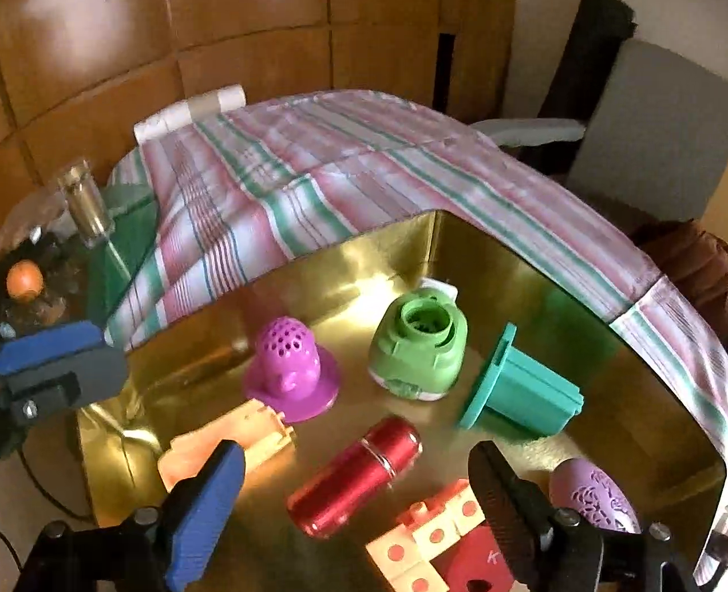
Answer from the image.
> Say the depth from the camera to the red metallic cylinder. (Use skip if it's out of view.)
5.3 inches
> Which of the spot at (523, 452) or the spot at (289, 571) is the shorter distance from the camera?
the spot at (289, 571)
